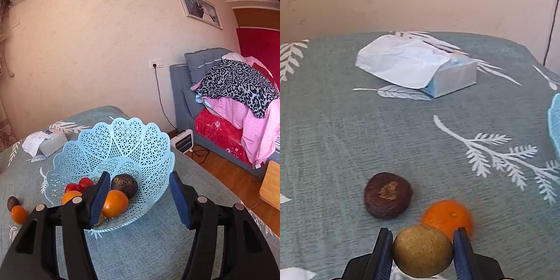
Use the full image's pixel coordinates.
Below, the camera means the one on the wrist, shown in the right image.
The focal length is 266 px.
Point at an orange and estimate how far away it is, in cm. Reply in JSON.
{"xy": [447, 217], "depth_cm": 18.7}
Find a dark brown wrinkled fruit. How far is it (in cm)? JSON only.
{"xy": [388, 195], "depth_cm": 21.1}
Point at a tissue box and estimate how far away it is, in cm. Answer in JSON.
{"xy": [426, 67], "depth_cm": 32.8}
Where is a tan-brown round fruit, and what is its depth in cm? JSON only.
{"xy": [422, 251], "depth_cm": 11.3}
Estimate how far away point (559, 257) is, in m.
0.195
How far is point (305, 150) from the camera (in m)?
0.267
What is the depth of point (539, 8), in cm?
110.4
